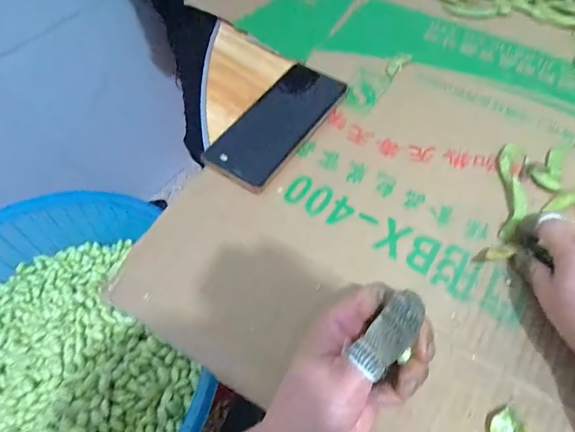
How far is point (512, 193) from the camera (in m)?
0.363
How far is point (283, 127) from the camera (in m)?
0.411
